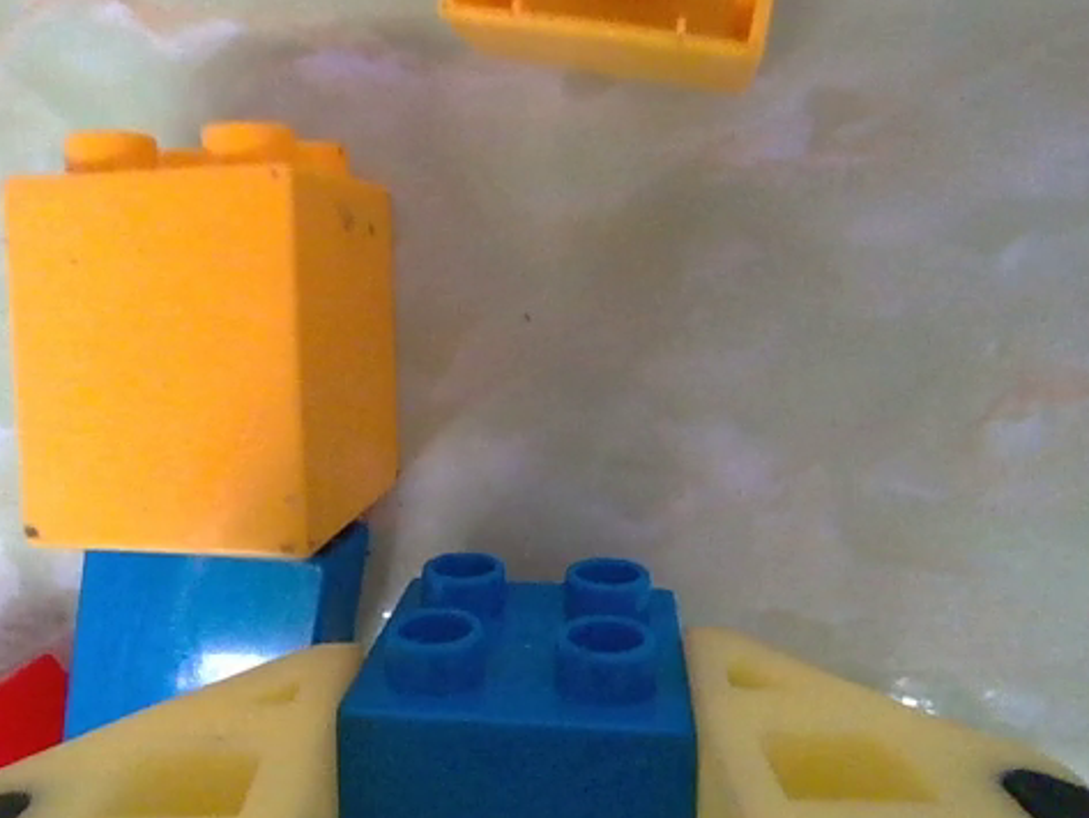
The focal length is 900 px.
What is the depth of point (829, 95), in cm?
10.4
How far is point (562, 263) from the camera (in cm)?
11.2
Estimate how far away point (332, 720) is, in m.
0.074
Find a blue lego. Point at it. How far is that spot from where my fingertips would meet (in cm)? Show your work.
Where the fingertips would meet: at (511, 684), depth ~ 9.3 cm
Blue lego: at (516, 736), depth ~ 7.2 cm
Forward = object depth - fingertip depth = 7.2 - 9.3 = -2.1 cm
Right of the fingertips ~ 0.0 cm
Down from the fingertips ~ -0.4 cm
Distance = sqrt(forward**2 + right**2 + down**2) = sqrt((-2.1)**2 + 0.0**2 + (-0.4)**2) = 2.1 cm
